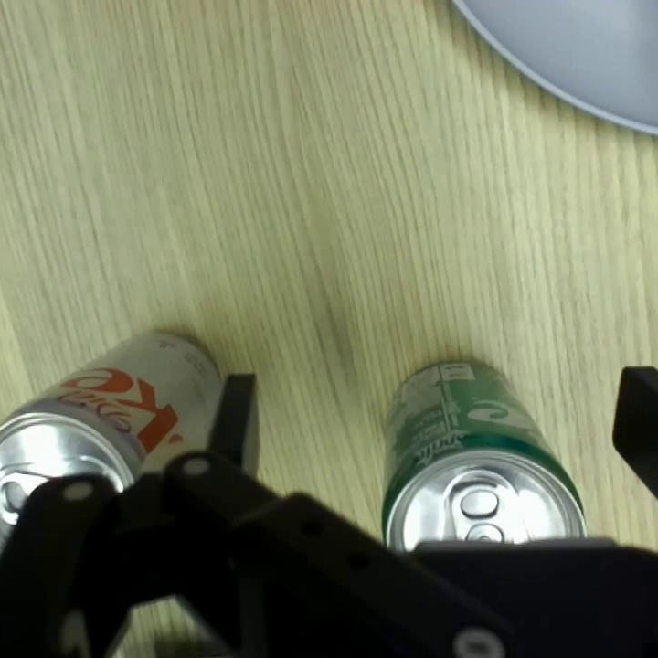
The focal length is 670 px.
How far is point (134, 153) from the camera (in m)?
0.28
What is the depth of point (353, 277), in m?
0.28
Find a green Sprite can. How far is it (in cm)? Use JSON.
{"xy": [480, 457], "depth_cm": 18.0}
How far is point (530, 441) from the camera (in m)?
0.19
